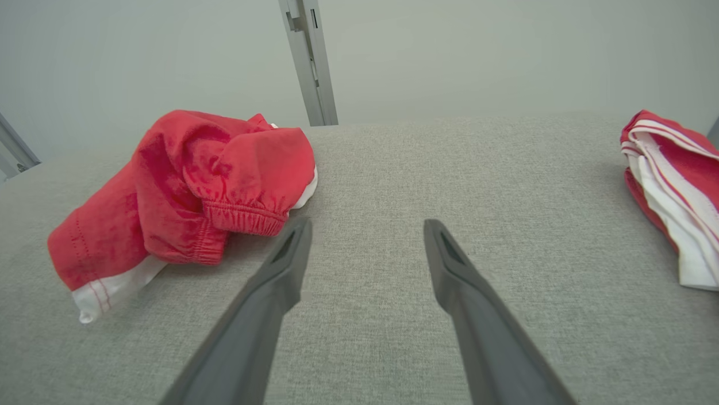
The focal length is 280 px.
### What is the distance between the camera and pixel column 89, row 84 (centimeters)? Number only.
71

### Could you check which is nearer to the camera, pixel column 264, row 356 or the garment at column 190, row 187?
pixel column 264, row 356

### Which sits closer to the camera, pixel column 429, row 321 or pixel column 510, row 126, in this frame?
pixel column 429, row 321

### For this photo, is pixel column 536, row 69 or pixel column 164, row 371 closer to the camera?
pixel column 164, row 371

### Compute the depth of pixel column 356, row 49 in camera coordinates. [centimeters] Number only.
62

